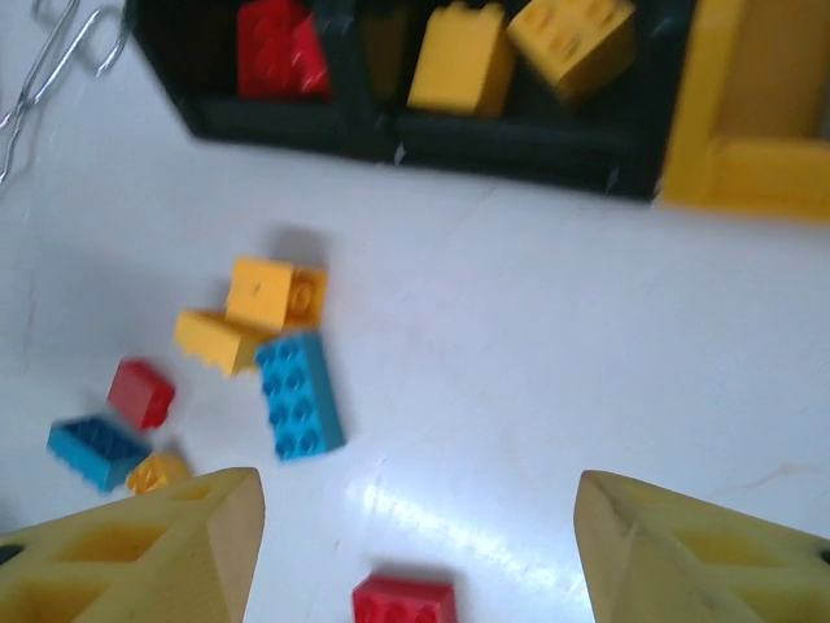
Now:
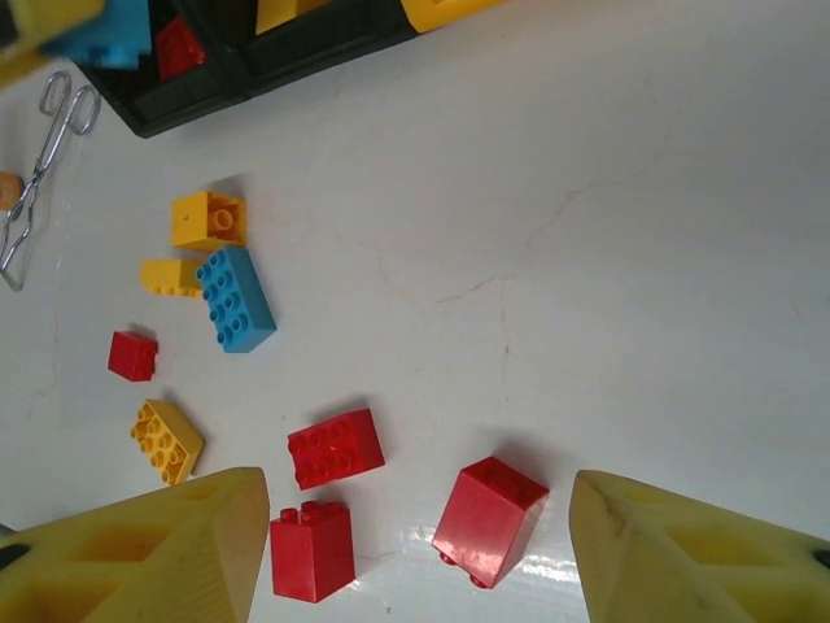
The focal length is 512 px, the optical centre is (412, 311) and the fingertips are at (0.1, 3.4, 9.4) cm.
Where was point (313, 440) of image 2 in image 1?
[387, 619]
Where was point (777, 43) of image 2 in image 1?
out of view
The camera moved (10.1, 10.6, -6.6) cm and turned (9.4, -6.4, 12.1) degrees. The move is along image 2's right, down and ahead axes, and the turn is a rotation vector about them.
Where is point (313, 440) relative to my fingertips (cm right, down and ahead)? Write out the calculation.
Match in image 1: (387, 619)
Lens distortion: small
Without the rotation = (387, 619) rotated by (-9.4, 6.4, -12.1) degrees = (528, 742)
Parallax in y = 742 − 440 = 302 px
Pixels from centre = 742 − 311 = 431 px
Depth = (focal length × move down − pixels from centre × move ahead) / parallax = (512 × 10.6 − 431 × (-6.6)) / 302 = (5427.2 − (-2844.6)) / 302 = 8271.8 / 302 = 27.4 cm
Right of the camera = (x − centre x) × depth / focal length = (313 − 412) × 27.4 / 512 = -5.3 cm
Down from the camera = (y − centre y) × depth / focal length = (440 − 311) × 27.4 / 512 = 6.9 cm
From the fingertips = (right, down, depth) − fingertips = (-5.3, 6.9, 27.4) − (0.1, 3.4, 9.4) = (-5.4, 3.5, 18.0) cm
Between the fingers? no
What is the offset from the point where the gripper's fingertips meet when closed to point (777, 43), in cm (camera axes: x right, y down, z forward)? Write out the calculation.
Match in image 1: out of view, so can't triangulate
Depth by eye ≈ 19.0 cm
Right of the camera ≈ 13.7 cm
Down from the camera ≈ -10.1 cm
From the fingertips = (right, down, depth) − fingertips = (13.7, -10.1, 19.0) − (0.1, 3.4, 9.4) = (13.6, -13.5, 9.6) cm
Between the fingers? no
